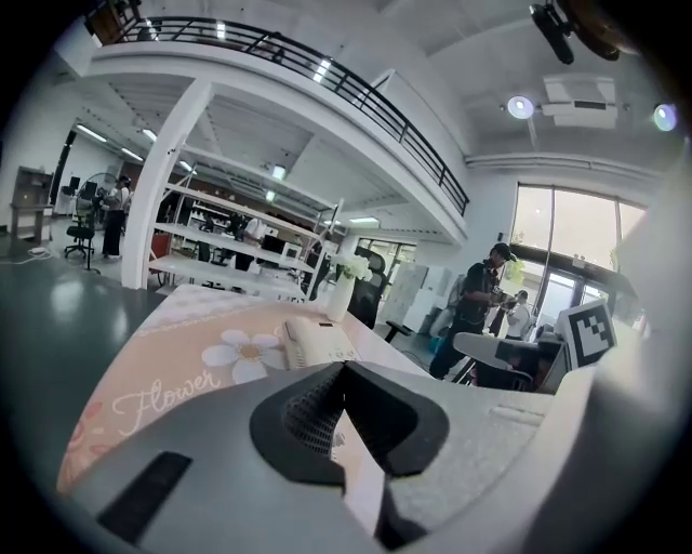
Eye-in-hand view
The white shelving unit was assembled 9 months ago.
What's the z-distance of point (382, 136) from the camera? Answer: 1.67 m
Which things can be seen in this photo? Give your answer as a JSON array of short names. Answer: ["gripper", "table", "tablecloth", "telephone", "vase", "flowers", "shelves", "people", "office chair", "railing", "ceiling lights", "windows"]
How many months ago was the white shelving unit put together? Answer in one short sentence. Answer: The white shelving unit was put together 9 months ago.
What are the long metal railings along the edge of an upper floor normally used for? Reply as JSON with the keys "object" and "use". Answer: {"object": "railing", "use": "keeping people from falling off the edge"}
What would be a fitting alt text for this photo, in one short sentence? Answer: A wide-angle view past a black-tipped gripper shows a bright, two-level workspace with people in the background.
